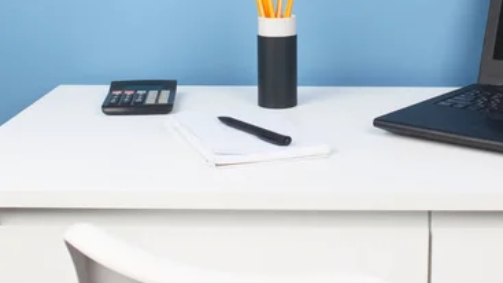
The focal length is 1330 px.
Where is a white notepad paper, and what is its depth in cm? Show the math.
Location: (240, 142)
Endpoints: (169, 124), (329, 153)
Span in the image = sqrt((329 - 169)**2 + (153 - 124)**2) = 163 px
Actual span ~ 17.5 cm
Distance from the camera = focal length * actual span / span in the image = 1330 * 17.5 / 163 = 142.8 cm
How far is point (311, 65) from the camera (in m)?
1.769
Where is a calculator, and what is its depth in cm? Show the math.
Location: (140, 96)
Endpoints: (103, 100), (176, 94)
Span in the image = sqrt((176 - 103)**2 + (100 - 94)**2) = 73 px
Actual span ~ 8.8 cm
Distance from the camera = focal length * actual span / span in the image = 1330 * 8.8 / 73 = 160.3 cm
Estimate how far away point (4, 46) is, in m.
1.728
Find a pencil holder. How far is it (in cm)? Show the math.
Location: (277, 62)
Endpoints: (277, 19), (277, 107)
Span in the image = 107 - 19 = 88 px
Actual span ~ 10.6 cm
Distance from the camera = focal length * actual span / span in the image = 1330 * 10.6 / 88 = 160.2 cm
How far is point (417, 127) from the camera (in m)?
1.462
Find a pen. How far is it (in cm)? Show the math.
Location: (255, 131)
Endpoints: (217, 117), (289, 143)
Span in the image = sqrt((289 - 217)**2 + (143 - 117)**2) = 77 px
Actual span ~ 8.4 cm
Distance from the camera = focal length * actual span / span in the image = 1330 * 8.4 / 77 = 145.1 cm
